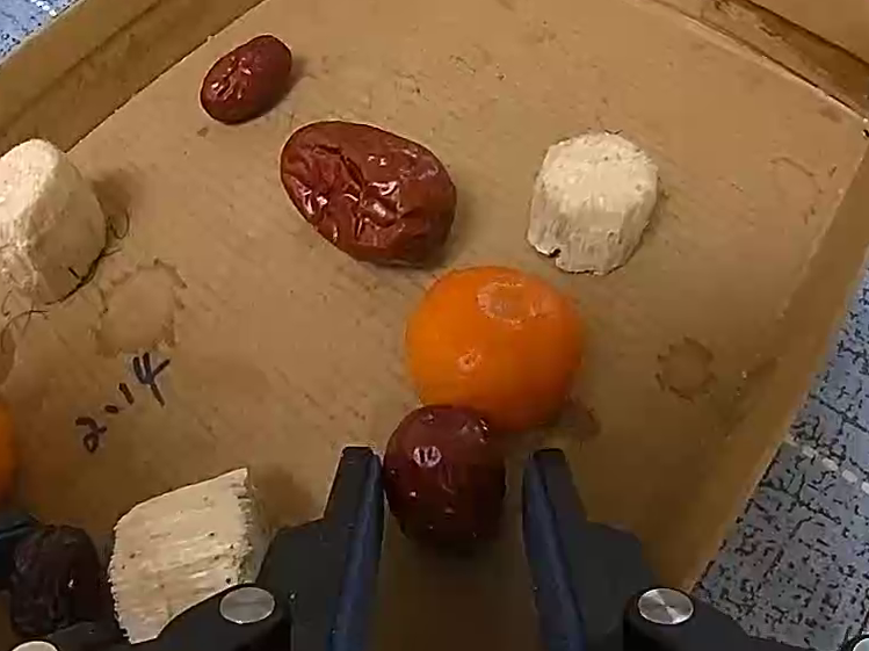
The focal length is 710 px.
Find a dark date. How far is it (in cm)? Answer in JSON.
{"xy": [375, 192], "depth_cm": 14.8}
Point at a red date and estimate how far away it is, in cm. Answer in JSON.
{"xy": [246, 81], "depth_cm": 18.5}
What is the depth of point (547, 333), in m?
0.129
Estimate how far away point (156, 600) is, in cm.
10.1
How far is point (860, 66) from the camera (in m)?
0.177
